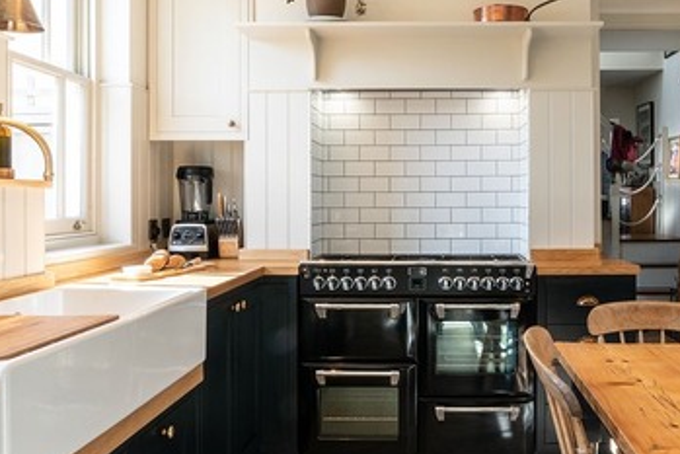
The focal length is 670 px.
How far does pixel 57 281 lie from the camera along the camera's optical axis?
8.68 ft

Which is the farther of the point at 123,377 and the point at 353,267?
the point at 353,267

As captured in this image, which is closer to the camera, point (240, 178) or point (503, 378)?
point (503, 378)

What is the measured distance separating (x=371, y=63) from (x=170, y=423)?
1.96 meters

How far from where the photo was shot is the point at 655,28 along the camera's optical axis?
3.71 m

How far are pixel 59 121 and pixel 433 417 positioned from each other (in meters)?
2.11

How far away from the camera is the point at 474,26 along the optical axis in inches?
119

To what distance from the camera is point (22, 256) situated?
239 centimetres

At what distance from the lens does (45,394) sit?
4.60 feet

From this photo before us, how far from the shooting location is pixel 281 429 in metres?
3.08

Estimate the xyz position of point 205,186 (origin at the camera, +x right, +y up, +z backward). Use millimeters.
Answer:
(-663, 218, -3550)

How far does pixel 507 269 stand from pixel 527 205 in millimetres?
496

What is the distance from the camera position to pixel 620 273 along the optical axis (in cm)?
285

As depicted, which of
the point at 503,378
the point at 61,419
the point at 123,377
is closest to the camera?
the point at 61,419

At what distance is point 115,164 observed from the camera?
333 cm

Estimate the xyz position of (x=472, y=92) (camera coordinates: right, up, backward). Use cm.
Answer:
(70, 70, -340)

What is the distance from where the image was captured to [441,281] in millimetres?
2926

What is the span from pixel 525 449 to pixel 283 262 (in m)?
1.41

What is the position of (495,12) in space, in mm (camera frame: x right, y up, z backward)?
(743, 1012, -3049)

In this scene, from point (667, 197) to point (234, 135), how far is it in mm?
5340

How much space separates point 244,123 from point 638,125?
6.28 m

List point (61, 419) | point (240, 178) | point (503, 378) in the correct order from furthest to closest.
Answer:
point (240, 178) → point (503, 378) → point (61, 419)

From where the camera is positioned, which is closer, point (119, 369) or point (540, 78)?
point (119, 369)
